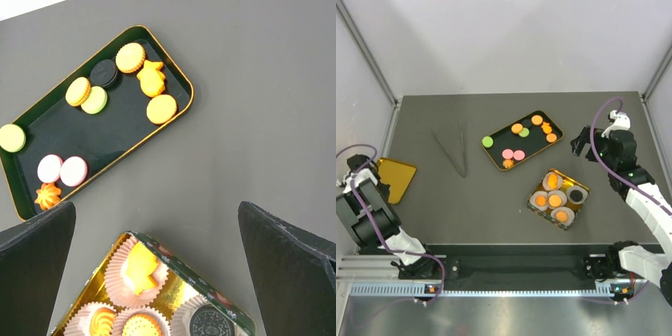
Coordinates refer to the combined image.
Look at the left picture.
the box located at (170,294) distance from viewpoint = 311 mm
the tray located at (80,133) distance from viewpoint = 427 mm
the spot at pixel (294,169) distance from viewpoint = 311 mm
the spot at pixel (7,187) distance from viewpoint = 451 mm
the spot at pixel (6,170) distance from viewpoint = 433 mm
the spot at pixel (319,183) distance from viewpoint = 299 mm
